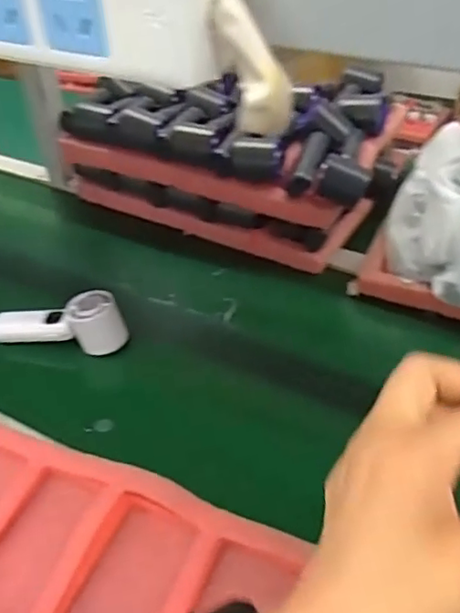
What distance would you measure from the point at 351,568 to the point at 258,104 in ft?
0.582

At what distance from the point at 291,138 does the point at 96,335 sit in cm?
36.9

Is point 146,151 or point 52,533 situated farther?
point 146,151

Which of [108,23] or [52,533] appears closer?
[108,23]

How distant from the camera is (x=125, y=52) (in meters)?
0.245

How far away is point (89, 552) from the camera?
1.557 ft

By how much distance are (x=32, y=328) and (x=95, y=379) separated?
0.313 ft

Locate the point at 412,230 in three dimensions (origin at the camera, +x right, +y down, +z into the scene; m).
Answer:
(0.226, -0.093, 0.751)

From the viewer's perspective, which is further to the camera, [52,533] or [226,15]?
[52,533]

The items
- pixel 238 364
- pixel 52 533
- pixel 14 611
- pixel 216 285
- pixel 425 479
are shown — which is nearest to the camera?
pixel 425 479

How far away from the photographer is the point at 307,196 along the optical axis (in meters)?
0.764

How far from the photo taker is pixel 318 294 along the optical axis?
76.5 cm

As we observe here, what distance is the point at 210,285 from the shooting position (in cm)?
79.8

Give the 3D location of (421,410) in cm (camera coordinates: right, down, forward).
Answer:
(8.0, 4.4, 25.0)

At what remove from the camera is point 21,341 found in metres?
0.700

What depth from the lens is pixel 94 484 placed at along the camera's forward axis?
1.699 feet

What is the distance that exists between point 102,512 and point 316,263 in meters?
0.448

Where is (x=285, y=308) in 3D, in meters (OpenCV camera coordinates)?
(0.070, 0.003, 0.766)

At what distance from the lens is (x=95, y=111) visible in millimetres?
869

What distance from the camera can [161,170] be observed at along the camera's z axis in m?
0.838

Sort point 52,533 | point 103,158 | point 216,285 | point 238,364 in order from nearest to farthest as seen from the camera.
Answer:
point 52,533, point 238,364, point 216,285, point 103,158

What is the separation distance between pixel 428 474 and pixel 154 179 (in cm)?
69.5

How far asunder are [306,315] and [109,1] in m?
0.563
